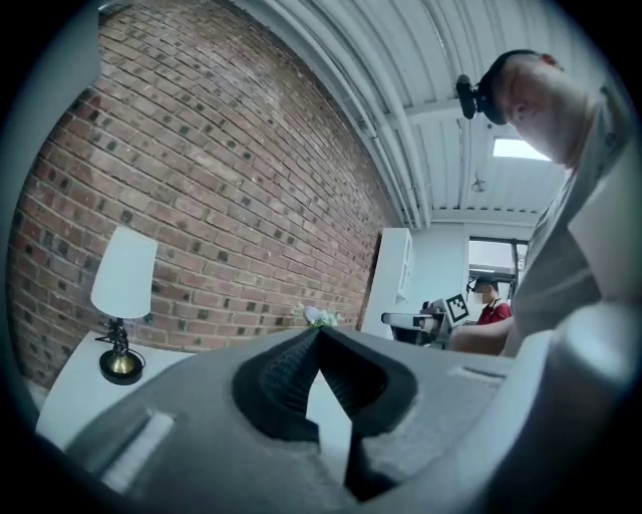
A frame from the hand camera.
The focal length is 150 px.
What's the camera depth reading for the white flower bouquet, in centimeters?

64.9

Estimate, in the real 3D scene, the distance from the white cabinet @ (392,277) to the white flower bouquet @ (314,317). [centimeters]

100.7

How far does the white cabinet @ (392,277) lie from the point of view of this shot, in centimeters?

135.4

